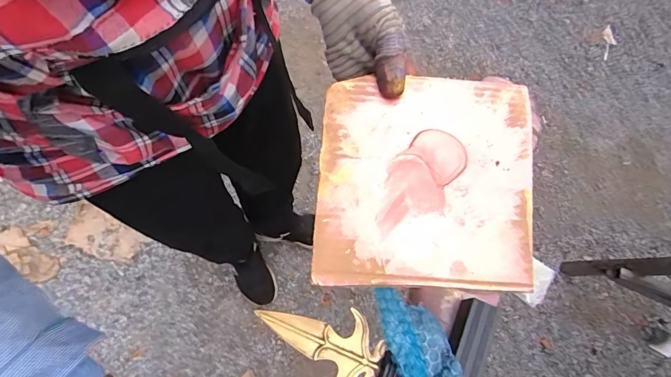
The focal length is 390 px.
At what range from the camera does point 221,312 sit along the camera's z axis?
102.1 centimetres

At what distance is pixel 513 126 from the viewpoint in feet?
1.12

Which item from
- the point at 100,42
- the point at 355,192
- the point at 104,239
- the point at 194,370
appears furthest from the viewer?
the point at 104,239

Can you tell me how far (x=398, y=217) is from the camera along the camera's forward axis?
0.32 m

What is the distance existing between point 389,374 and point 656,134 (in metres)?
1.35

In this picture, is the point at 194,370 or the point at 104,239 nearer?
the point at 194,370

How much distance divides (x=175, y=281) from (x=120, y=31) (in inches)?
38.01

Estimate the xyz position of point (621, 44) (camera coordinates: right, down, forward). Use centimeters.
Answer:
(100.2, -50.7, 138.3)

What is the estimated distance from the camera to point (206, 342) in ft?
3.22

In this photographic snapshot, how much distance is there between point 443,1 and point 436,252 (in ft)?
4.53

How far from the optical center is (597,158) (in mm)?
1205

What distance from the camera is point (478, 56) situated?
4.407 feet

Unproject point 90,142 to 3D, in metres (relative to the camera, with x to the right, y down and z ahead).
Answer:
(-0.207, -0.039, 0.333)

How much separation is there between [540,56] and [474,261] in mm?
1276

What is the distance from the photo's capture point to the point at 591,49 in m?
1.39

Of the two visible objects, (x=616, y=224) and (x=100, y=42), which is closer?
(x=100, y=42)

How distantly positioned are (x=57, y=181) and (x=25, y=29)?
0.25m

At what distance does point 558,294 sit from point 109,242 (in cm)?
121.1

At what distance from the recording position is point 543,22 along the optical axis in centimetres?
142.1

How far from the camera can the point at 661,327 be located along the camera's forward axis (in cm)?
101.1

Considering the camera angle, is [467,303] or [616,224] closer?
[467,303]

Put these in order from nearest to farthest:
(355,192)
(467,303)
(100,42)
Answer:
(100,42)
(355,192)
(467,303)

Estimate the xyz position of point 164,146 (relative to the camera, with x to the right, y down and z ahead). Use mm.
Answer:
(-160, -39, 369)
